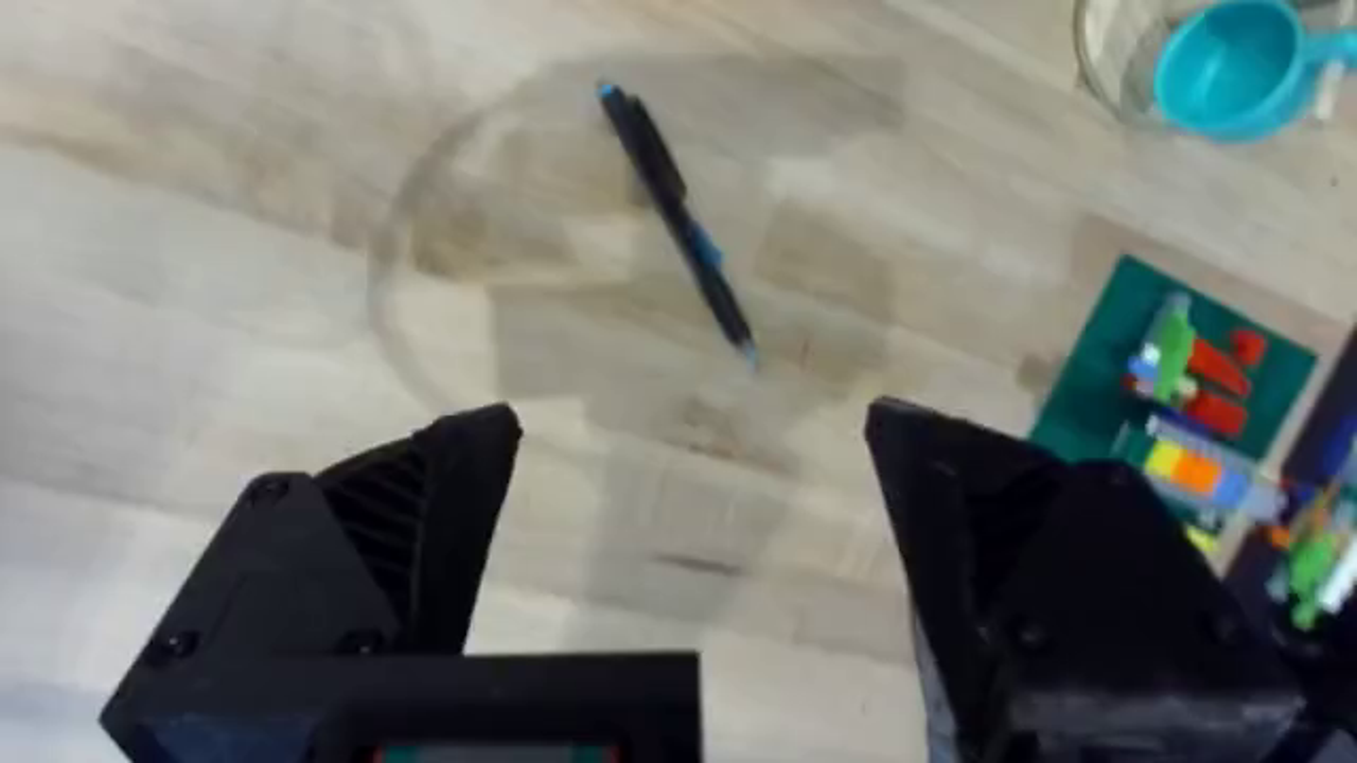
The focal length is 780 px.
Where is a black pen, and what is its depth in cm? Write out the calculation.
Position in the image: (639, 134)
Edges: (612, 84), (758, 362)
Span in the image = sqrt((758 - 612)^2 + (362 - 84)^2) = 314 px
Physical span ≈ 14.5 cm
Distance = focal length * physical span / span in the image = 780 * 14.5 / 314 = 36.0 cm
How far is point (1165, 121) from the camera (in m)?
0.395
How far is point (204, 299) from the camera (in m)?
0.322
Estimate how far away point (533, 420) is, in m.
0.367
